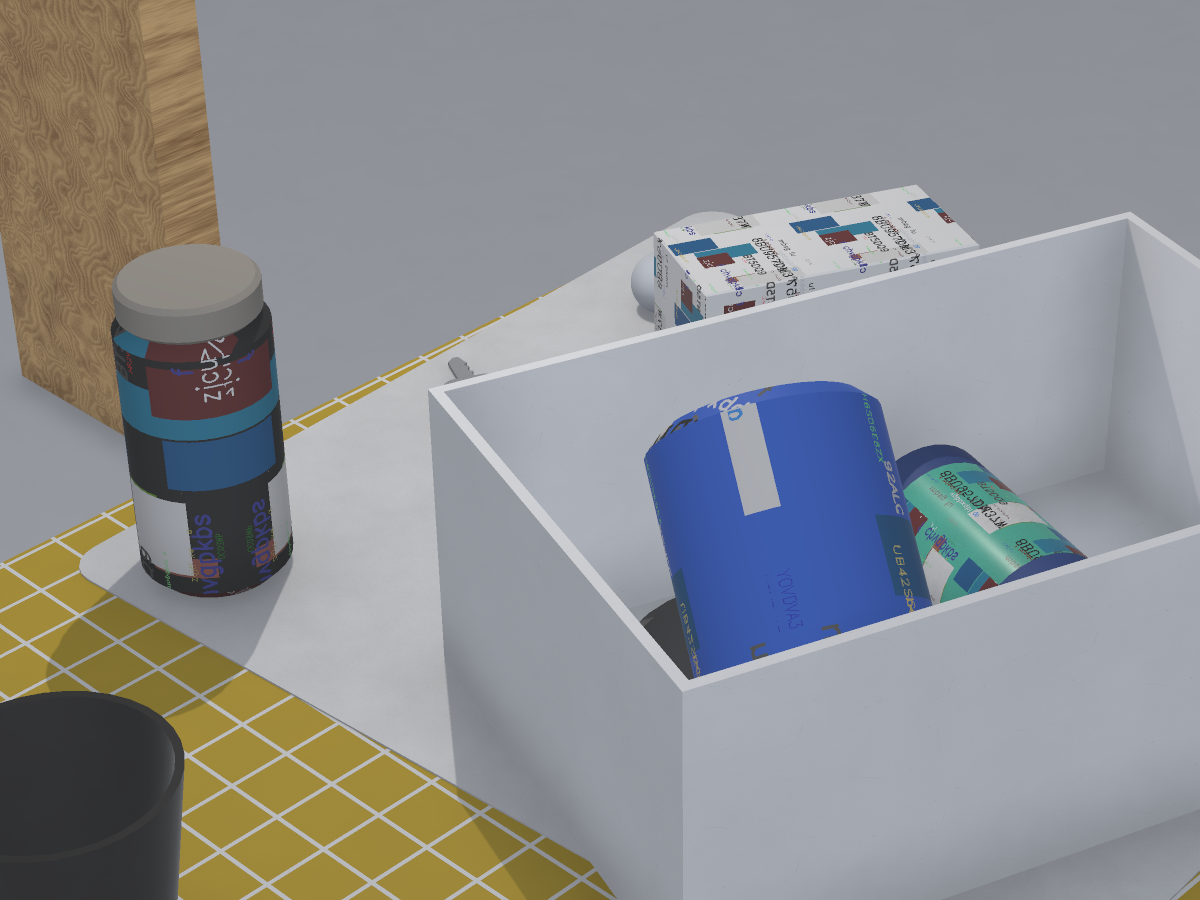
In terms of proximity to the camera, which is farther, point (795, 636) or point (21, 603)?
point (21, 603)

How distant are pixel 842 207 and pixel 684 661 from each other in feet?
0.906

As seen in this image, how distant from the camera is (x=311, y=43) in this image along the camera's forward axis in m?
3.656

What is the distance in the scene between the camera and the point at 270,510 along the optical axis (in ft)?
3.460

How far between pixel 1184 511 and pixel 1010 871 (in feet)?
0.730

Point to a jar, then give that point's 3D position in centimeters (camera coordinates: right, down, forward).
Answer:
(202,419), at (-14.9, -1.1, 101.7)

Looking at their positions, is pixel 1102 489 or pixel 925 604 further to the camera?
pixel 1102 489

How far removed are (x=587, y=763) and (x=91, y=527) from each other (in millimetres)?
300

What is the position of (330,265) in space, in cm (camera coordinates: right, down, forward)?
(-30.9, -21.2, 311.2)

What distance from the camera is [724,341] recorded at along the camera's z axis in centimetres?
100.8

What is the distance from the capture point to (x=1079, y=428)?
1.111m

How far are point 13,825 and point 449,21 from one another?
292.1cm

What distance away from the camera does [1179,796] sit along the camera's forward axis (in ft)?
3.076

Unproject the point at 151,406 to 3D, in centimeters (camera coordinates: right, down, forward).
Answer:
(-16.8, -1.6, 101.7)

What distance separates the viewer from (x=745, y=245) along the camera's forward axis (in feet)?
3.794

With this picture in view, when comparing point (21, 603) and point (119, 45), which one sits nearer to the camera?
point (21, 603)

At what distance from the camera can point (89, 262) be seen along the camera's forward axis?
2705 millimetres

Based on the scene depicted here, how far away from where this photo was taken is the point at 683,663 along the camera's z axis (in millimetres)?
992
